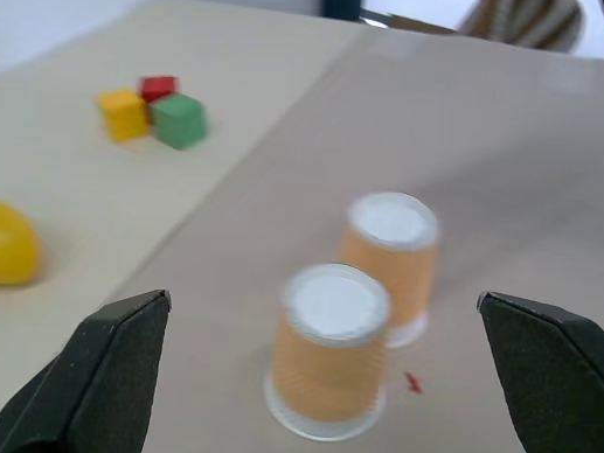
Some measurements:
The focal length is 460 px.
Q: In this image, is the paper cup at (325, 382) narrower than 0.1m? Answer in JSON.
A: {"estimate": true}
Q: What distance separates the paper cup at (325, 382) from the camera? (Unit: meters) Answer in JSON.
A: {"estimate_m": 0.243}
